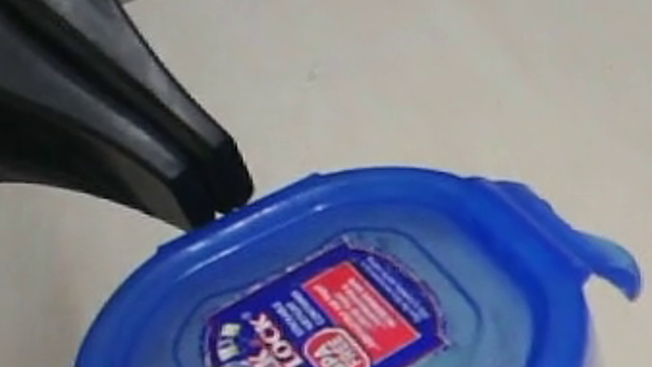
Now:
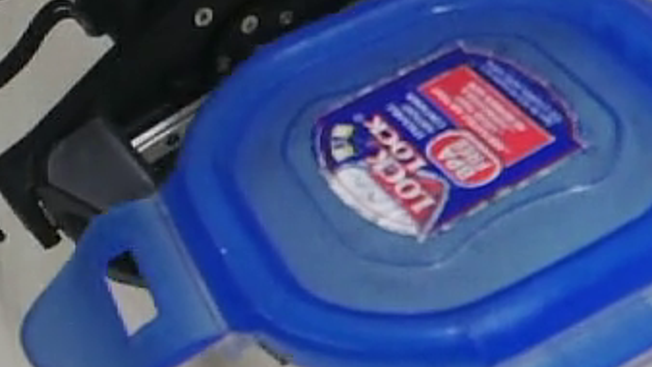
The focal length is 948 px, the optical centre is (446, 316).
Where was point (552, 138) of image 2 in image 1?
[418, 334]
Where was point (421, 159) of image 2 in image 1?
[298, 357]
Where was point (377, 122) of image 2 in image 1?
[262, 320]
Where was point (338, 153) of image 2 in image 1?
[223, 353]
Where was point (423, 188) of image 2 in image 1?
out of view
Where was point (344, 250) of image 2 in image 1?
out of view
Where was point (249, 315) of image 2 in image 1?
out of view
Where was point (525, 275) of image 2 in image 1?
out of view
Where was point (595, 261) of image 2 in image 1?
out of view
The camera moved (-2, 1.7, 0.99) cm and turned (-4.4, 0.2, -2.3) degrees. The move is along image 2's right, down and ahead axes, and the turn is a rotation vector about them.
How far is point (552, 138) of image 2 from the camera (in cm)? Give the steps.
Match in image 1: (418, 334)
Lens distortion: small
Without the rotation = (418, 334) rotated by (4.4, -0.2, 2.3) degrees = (415, 260)
Parallax in x = 415 − 552 = -137 px
Pixels from centre = 415 − 446 = -31 px
Depth = (focal length × move right − pixels from centre × move ahead) / parallax = (948 × (-2) − (-31) × 0.99) / (-137) = (-1896 − (-30.69)) / (-137) = -1865.31 / (-137) = 13.6 cm
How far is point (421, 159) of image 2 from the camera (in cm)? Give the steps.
Match in image 1: (298, 357)
Lens distortion: small
Without the rotation = (298, 357) rotated by (4.4, -0.2, 2.3) degrees = (295, 278)
Parallax in x = 295 − 421 = -126 px
Pixels from centre = 295 − 446 = -151 px
Depth = (focal length × move right − pixels from centre × move ahead) / parallax = (948 × (-2) − (-151) × 0.99) / (-126) = (-1896 − (-149.49)) / (-126) = -1746.51 / (-126) = 13.9 cm
